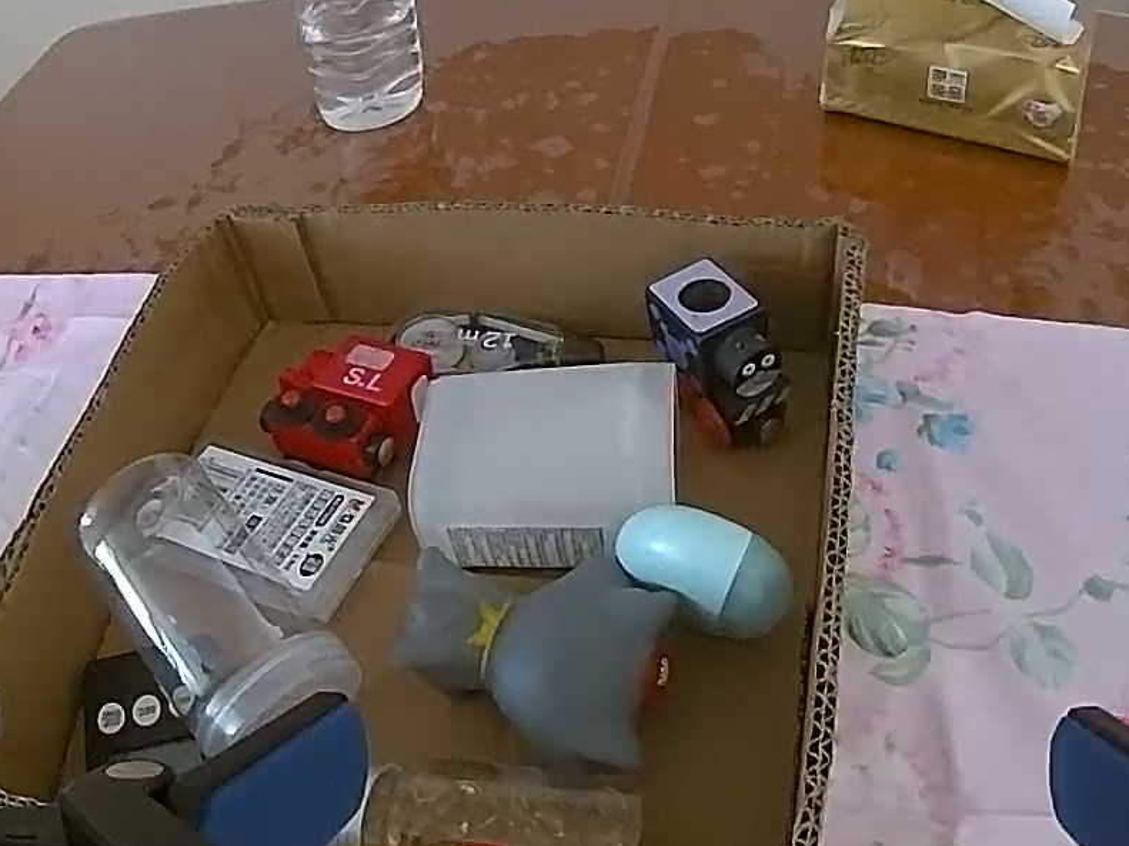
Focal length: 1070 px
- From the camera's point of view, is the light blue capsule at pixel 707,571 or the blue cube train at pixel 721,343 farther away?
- The blue cube train
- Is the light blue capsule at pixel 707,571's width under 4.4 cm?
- Yes
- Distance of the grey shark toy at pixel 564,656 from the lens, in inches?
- 11.0 in
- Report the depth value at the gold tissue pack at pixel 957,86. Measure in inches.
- 19.3 in
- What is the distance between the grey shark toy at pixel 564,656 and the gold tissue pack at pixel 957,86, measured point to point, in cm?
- 35.5 cm
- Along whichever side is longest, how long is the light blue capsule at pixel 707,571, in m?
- 0.049 m
